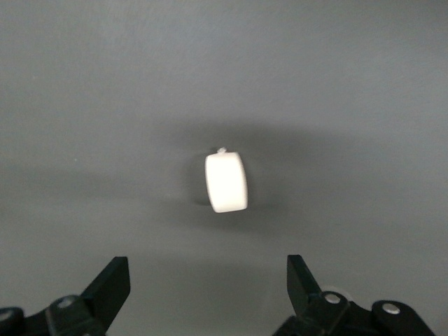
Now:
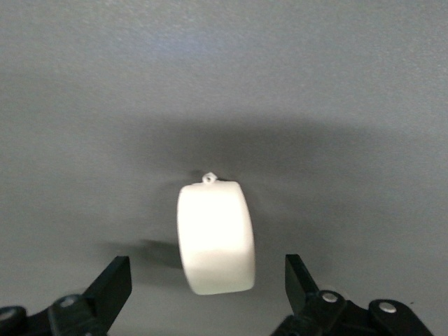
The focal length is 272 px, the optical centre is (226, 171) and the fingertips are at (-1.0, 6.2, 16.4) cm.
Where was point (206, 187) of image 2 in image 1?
[220, 156]
